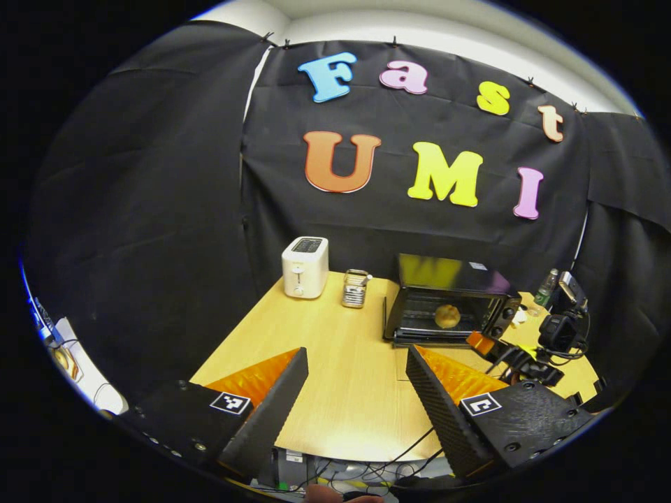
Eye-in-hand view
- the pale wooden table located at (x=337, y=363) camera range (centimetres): 43
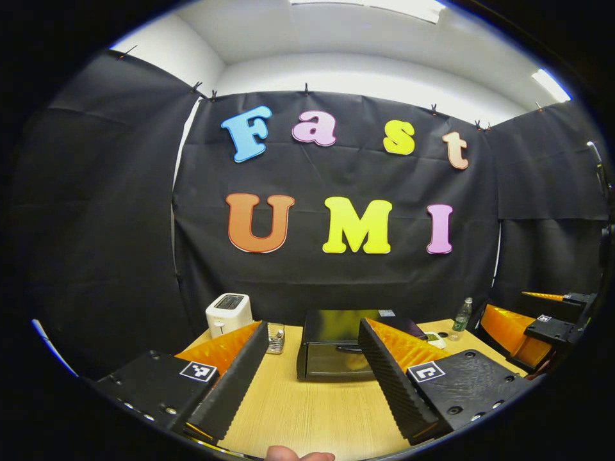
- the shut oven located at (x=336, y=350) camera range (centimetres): 39
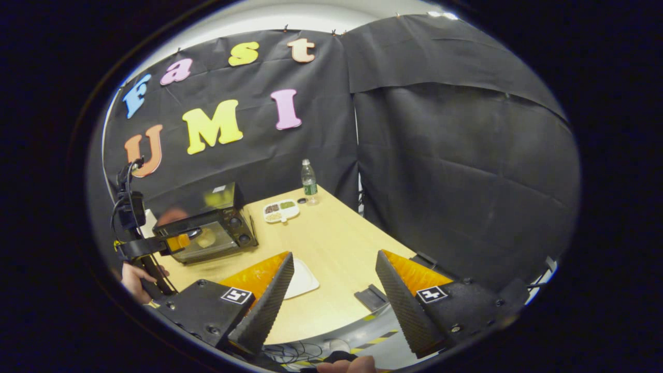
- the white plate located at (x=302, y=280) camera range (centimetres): 37
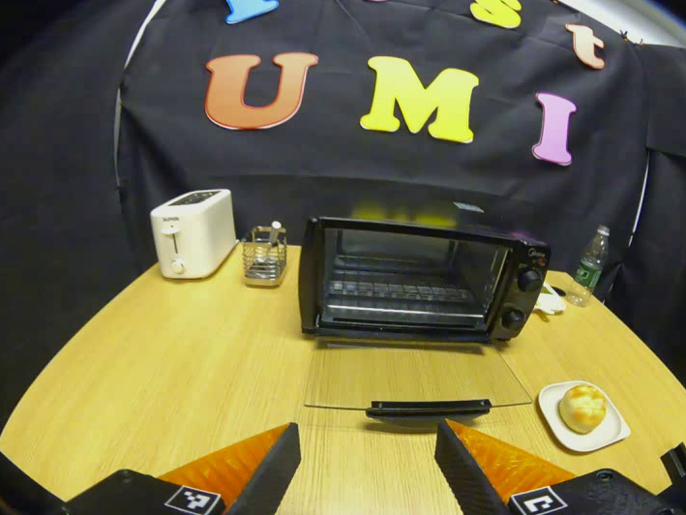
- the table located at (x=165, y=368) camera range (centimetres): 33
